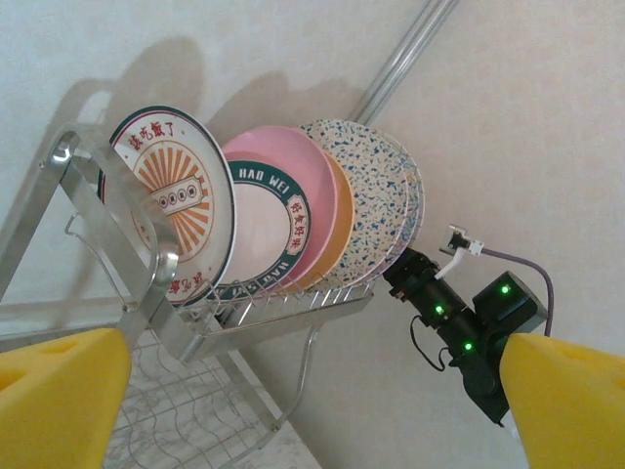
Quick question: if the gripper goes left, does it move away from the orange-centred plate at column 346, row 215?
yep
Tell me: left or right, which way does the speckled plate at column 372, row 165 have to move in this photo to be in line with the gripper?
left
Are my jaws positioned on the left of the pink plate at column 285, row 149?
nope
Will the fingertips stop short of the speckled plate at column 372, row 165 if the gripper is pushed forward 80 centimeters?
nope
